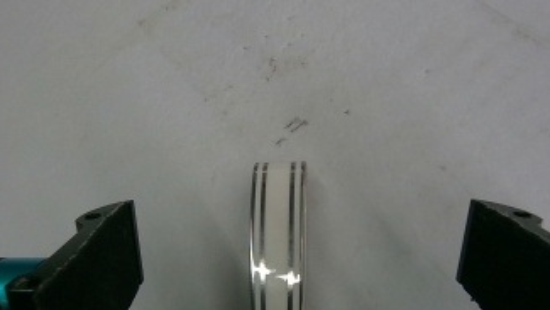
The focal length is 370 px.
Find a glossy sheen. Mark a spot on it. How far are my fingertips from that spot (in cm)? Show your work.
Where the fingertips would meet: pixel (289, 224), depth ≈ 11.2 cm
Glossy sheen: pixel (280, 271), depth ≈ 10.8 cm
Ahead = object depth - fingertip depth = 10.8 - 11.2 = -0.4 cm
Right of the fingertips ≈ -0.3 cm
Down from the fingertips ≈ 1.4 cm
Distance = sqrt(ahead^2 + right^2 + down^2) = sqrt((-0.4)^2 + (-0.3)^2 + 1.4^2) = 1.5 cm
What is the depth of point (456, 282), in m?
0.118
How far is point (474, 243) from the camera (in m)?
0.089
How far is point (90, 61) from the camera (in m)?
0.177
